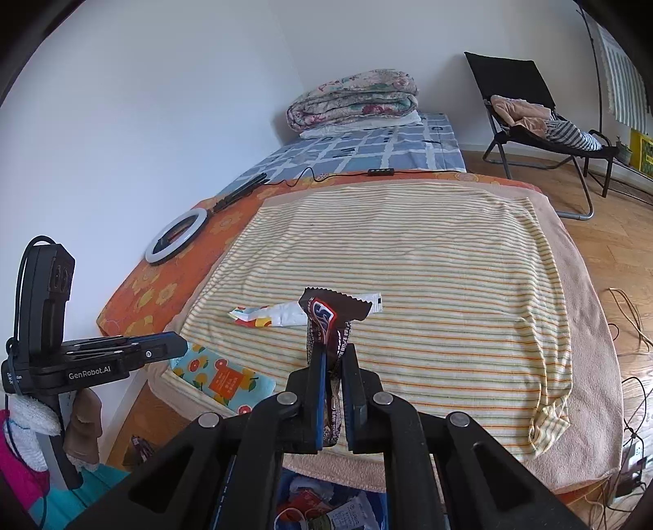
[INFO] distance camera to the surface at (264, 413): 6.8 cm
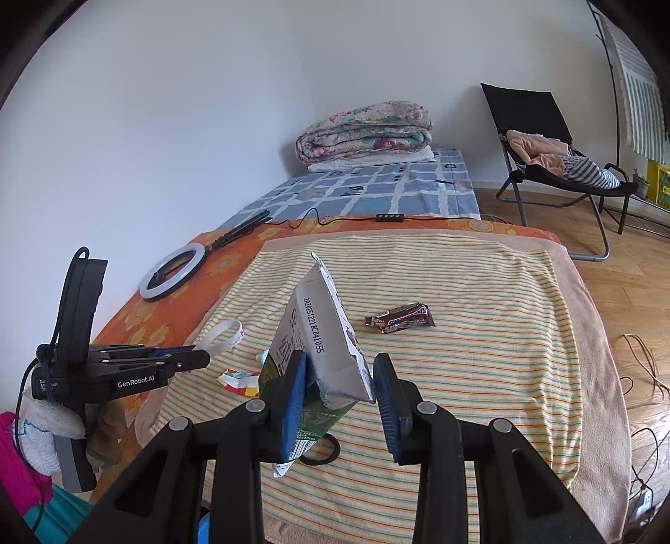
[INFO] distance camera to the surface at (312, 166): 131.0 cm
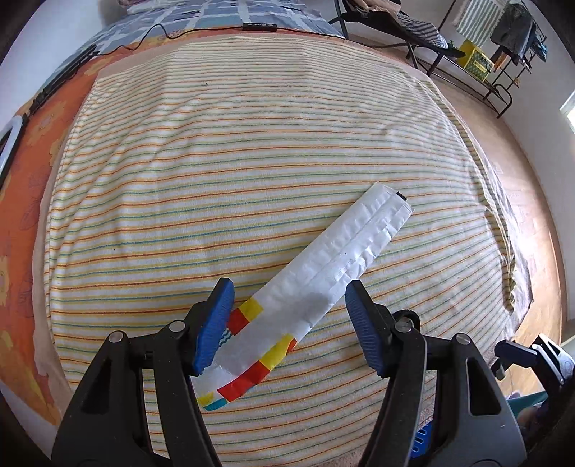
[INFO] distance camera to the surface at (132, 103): 16.3 cm
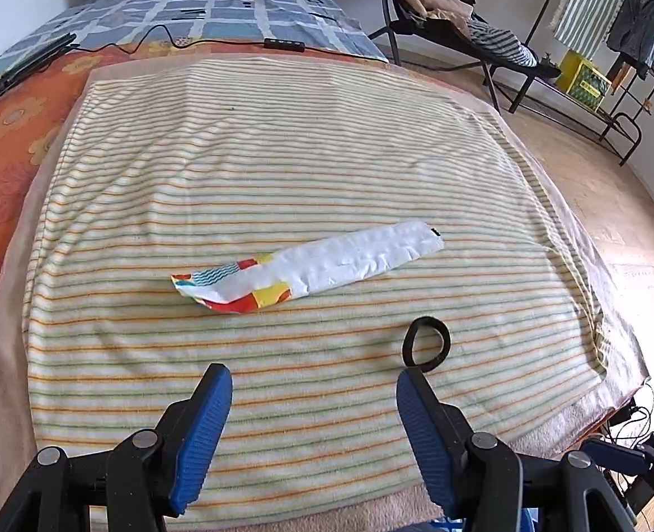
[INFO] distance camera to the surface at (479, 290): 26.4 cm
